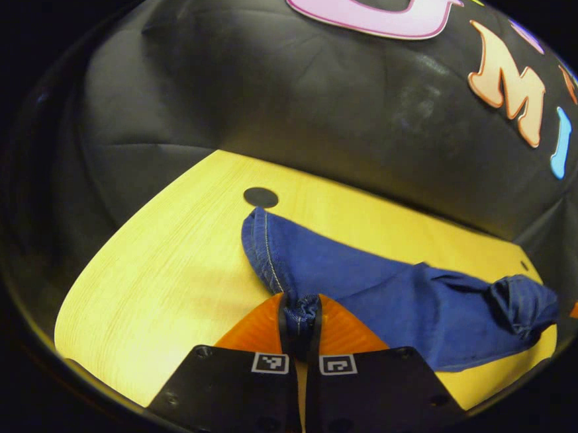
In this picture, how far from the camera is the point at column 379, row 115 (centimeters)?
29.9 centimeters.
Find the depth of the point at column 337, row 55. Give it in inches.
9.4 inches.
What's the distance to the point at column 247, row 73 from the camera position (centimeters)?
28.4 centimeters.
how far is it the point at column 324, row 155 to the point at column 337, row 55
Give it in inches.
8.5 inches.
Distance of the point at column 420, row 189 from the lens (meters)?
0.383 meters.
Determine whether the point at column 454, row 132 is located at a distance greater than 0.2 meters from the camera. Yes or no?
Yes.
